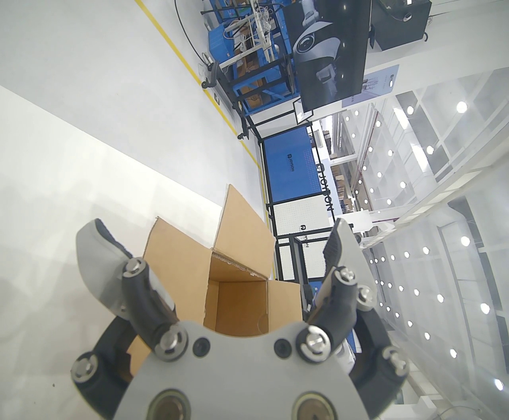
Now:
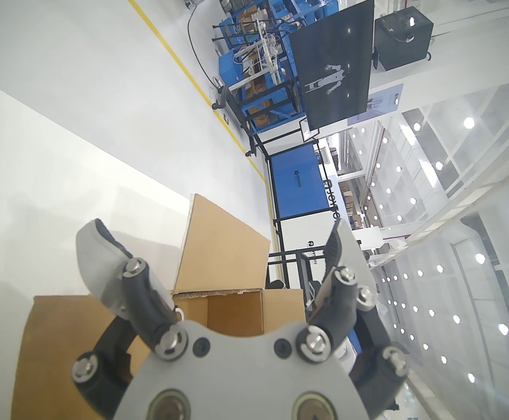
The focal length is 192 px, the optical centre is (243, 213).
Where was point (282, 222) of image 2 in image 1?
[275, 206]
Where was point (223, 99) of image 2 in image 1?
[213, 77]
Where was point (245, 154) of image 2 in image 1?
[238, 137]
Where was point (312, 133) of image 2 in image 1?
[306, 115]
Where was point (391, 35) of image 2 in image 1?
[389, 13]
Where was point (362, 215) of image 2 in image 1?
[352, 199]
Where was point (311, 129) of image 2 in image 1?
[304, 110]
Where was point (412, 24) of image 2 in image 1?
[409, 2]
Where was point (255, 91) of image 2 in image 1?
[247, 69]
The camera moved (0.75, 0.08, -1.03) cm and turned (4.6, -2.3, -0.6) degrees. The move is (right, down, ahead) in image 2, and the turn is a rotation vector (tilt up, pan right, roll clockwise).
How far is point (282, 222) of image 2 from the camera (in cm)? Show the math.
Match in image 1: (275, 206)
Lens distortion: small
Corrected for the turn = (275, 206) rotated by (-4.6, 2.3, 0.6) degrees = (283, 222)
Parallax in x = 283 - 282 = 1 px, too small to triangulate
Depth ≈ 343.5 cm
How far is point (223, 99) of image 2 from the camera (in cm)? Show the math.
Match in image 1: (213, 77)
Lens distortion: small
Corrected for the turn = (213, 77) rotated by (-4.6, 2.3, 0.6) degrees = (223, 99)
Parallax in x = 223 - 223 = 0 px, too small to triangulate
Depth ≈ 228.5 cm
